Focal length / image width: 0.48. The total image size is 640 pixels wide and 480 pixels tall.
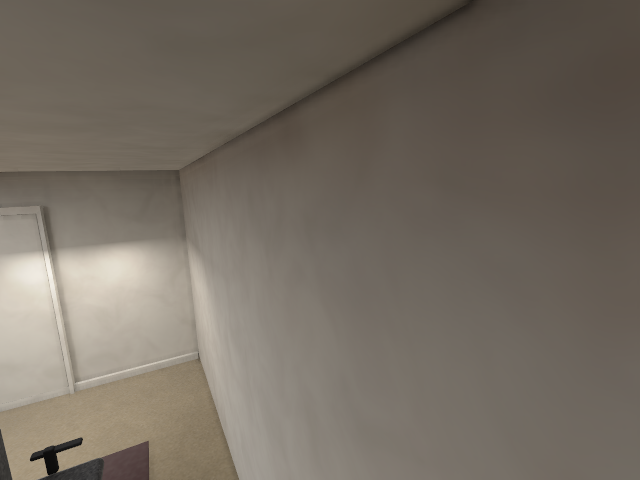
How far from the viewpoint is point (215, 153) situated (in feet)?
6.716

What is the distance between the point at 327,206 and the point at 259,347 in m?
1.059

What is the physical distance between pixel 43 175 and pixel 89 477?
315.9cm

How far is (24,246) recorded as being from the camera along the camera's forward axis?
3541mm

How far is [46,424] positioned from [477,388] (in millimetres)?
4649

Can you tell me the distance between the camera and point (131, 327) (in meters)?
4.228

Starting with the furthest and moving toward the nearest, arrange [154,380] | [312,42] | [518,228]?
[154,380] > [312,42] > [518,228]

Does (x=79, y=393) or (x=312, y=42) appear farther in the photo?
(x=79, y=393)

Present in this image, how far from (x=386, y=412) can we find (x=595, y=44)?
0.720 m

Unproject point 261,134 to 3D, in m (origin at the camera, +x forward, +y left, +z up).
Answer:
(1.242, 0.228, 0.411)

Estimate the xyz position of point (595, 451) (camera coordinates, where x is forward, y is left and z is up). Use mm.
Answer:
(367, -317, -243)

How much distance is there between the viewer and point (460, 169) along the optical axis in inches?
18.95

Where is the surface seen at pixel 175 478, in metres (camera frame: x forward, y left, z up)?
(2.727, 1.235, -2.039)

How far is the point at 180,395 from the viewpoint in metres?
3.817

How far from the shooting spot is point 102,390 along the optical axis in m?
3.963

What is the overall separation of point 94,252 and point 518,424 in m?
4.622

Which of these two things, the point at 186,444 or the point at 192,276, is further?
the point at 192,276

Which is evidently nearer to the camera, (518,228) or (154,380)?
(518,228)

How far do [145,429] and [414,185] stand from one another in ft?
12.937

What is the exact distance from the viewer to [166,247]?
4.296 meters

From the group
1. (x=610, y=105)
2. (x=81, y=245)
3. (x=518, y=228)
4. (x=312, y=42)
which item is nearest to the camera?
(x=610, y=105)

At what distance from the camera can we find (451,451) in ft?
1.841

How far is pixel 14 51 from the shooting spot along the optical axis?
0.542 metres
